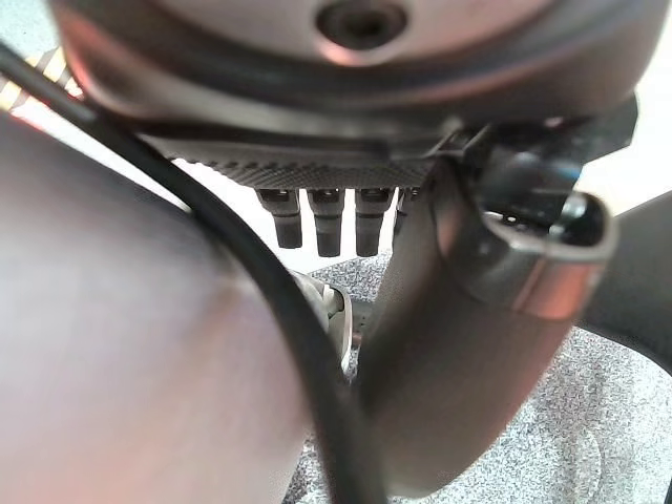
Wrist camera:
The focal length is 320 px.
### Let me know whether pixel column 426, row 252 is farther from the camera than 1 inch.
Yes

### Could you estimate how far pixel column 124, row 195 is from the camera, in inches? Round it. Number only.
3

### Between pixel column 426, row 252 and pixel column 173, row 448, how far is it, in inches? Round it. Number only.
3

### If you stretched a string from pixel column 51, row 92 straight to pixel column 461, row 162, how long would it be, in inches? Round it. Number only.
3

